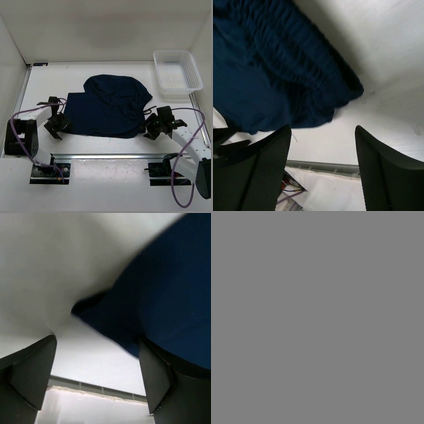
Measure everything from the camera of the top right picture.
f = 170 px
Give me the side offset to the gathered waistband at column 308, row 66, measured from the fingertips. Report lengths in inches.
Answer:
0.4 left
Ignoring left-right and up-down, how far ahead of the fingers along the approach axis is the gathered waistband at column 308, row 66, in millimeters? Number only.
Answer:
26
